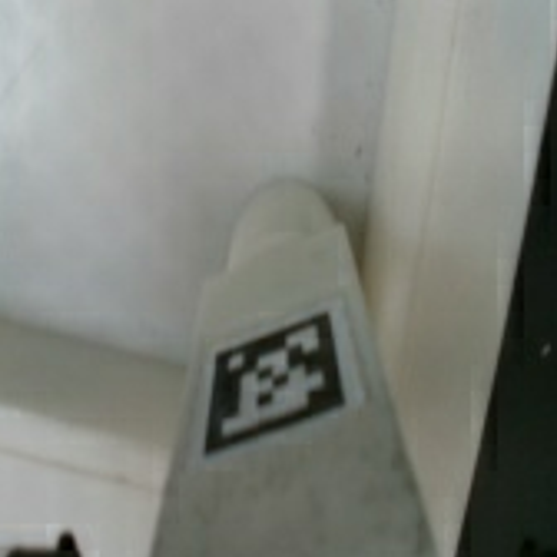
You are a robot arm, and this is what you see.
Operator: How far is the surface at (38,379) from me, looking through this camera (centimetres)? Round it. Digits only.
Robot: 13
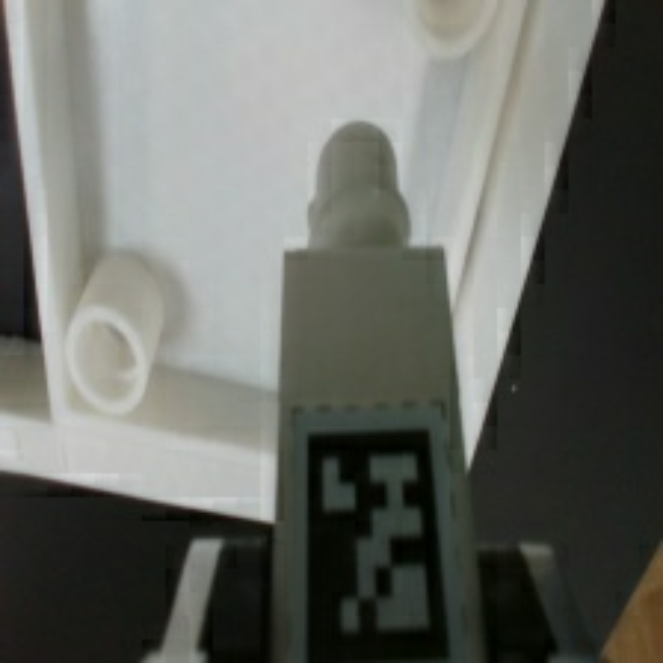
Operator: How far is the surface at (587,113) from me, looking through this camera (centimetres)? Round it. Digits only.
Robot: 20
